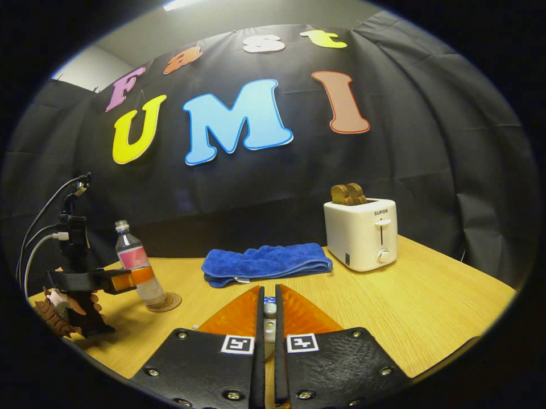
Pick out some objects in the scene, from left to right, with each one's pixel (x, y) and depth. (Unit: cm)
yellow letter U: [123, 153]; 55.8 cm
round wooden coaster: [172, 300]; 30.6 cm
blue towel: [220, 267]; 42.5 cm
blue letter M: [255, 104]; 54.4 cm
brown letter I: [347, 119]; 53.9 cm
white toaster: [363, 237]; 32.9 cm

